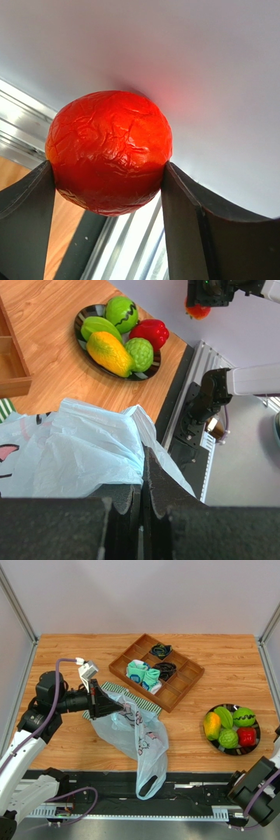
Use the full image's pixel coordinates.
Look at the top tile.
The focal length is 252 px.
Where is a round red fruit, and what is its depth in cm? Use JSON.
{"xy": [109, 152], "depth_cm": 12.3}
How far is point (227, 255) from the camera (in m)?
0.061
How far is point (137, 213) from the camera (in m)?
0.283
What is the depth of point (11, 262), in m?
0.082
